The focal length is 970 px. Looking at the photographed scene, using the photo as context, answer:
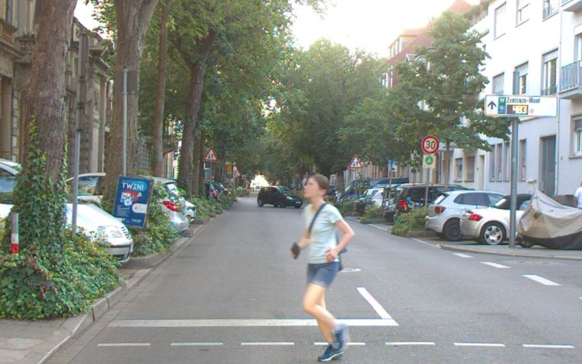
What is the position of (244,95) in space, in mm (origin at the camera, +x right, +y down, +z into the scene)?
(-2241, -4018, 47969)

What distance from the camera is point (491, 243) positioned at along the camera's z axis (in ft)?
79.7

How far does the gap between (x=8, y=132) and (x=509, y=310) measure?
80.2ft

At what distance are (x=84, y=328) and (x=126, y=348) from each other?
125 cm

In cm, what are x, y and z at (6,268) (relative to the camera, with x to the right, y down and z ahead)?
(-291, 85, 1032)

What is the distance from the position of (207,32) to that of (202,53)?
5.77m

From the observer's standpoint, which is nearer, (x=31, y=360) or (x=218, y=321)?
(x=31, y=360)

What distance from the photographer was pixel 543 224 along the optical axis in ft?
76.2

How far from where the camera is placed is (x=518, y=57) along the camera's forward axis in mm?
43062

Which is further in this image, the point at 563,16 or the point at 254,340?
the point at 563,16

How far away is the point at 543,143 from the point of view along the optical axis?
130 feet

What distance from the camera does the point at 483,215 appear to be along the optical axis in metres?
25.6

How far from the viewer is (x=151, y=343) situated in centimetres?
917

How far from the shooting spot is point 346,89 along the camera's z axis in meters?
64.5

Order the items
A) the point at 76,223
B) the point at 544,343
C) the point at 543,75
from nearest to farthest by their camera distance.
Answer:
the point at 544,343
the point at 76,223
the point at 543,75

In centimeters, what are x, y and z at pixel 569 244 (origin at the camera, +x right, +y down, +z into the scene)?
(676, 145, 2319)

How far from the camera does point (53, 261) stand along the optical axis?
10764 millimetres

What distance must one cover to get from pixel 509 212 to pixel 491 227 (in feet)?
2.03

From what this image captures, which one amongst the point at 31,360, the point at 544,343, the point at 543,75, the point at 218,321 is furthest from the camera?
the point at 543,75

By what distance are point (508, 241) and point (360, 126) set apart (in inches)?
1072

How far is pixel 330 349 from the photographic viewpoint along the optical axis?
8.60 metres

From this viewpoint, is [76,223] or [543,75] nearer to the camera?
[76,223]

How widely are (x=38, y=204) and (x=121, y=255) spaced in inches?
146
